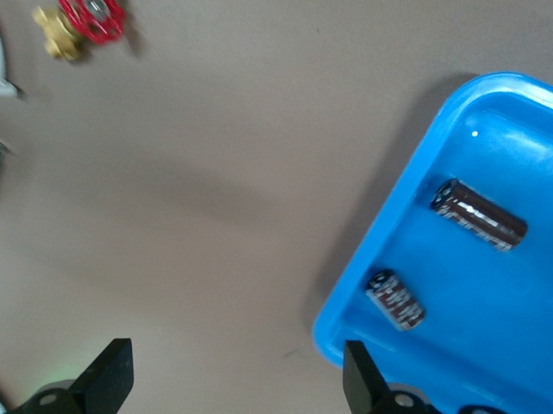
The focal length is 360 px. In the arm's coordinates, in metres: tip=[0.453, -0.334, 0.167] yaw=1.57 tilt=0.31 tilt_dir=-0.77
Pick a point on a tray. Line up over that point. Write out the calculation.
Tray: pixel (479, 313)
Spot straight below the gripper: (289, 236)
Gap right in the picture ≈ 0.166 m
Gap up in the picture ≈ -0.060 m
Picture right, in the arm's axes = (cos(yaw), sin(yaw)) = (cos(1.57), sin(1.57)) = (0.001, 1.000)
Picture up, in the arm's axes = (-sin(yaw), cos(yaw)) = (-1.000, 0.001)
Move = gap right × picture right + gap up × picture up = 0.166 × (0.001, 1.000) + (-0.060) × (-1.000, 0.001) = (0.060, 0.166) m
Goal = tip + move = (0.453, -0.334) + (0.060, 0.166) = (0.513, -0.168) m
Distance to move = √(0.060² + 0.166²) = 0.177 m
Lined up to begin with (within 0.02 m)? 0.177 ≥ 0.02, so no
